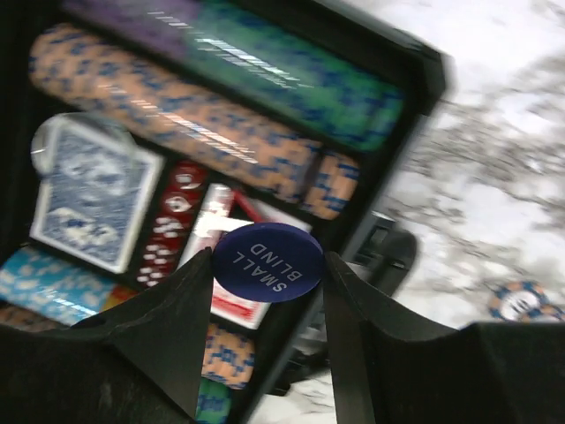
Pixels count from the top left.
Input: What's the additional depth of the blue card deck at 93,189 compared with the spot at pixel 289,284?
Output: 0.066 meters
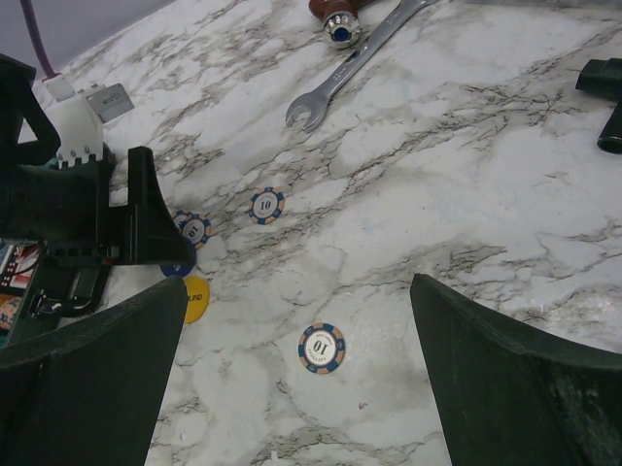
Input: What's the additional depth of the wrench at 355,63 compared with the lone chip at 323,349?
Output: 0.085 meters
